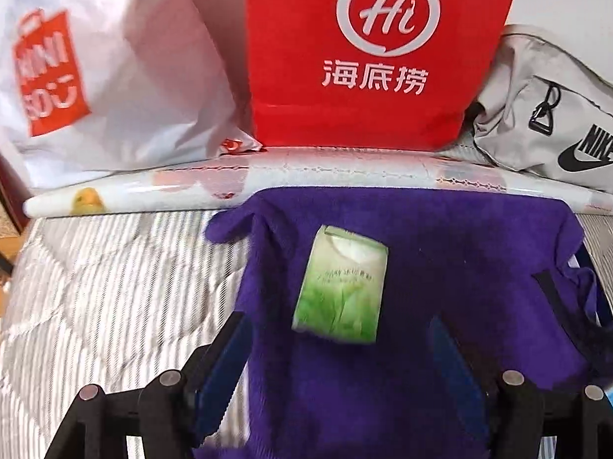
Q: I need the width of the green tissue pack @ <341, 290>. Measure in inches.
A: approx. 2.1 in
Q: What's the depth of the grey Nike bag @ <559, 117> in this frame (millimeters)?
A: approx. 267 mm
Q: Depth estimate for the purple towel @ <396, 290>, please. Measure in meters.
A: approx. 0.231 m
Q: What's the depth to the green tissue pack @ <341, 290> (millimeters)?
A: approx. 195 mm
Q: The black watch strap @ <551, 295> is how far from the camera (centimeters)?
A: approx. 24.9 cm
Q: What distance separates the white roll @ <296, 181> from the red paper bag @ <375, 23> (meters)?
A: approx. 0.147 m
